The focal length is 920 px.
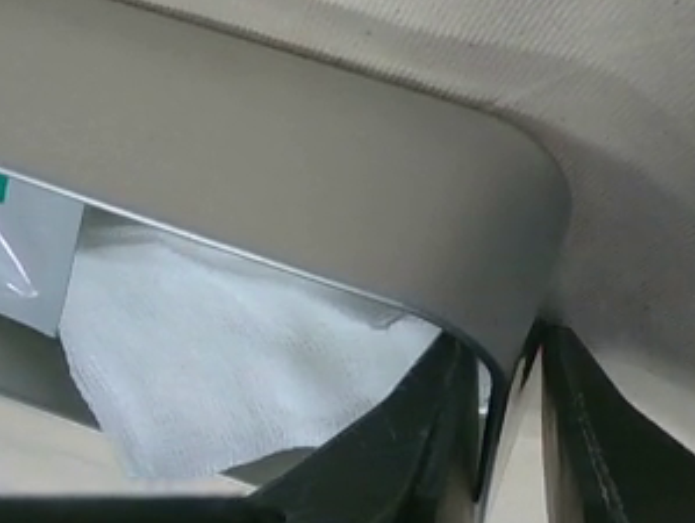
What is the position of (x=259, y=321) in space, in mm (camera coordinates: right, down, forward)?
(-13, 9, 149)

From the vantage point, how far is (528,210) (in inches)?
4.30

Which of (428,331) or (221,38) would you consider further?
(428,331)

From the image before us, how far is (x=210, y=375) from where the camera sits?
155 mm

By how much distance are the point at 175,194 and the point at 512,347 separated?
44mm

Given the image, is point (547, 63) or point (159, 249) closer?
point (547, 63)

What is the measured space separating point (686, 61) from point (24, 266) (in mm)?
99

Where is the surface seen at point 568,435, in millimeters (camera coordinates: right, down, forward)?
(24, 19, 97)

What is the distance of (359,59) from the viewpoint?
0.11 meters

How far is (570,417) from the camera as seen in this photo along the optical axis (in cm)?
10.0

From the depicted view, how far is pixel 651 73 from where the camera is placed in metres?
0.10

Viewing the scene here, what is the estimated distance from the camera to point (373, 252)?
0.343 ft

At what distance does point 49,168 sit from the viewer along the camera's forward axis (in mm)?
114

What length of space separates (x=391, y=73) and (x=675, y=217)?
0.04 meters

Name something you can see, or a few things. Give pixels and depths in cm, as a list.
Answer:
- tray [217, 101]: 11.3 cm
- gauze [196, 356]: 15.4 cm

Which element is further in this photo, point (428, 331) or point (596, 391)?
point (428, 331)

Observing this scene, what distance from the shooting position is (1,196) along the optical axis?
138 mm

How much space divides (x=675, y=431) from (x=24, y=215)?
112 millimetres
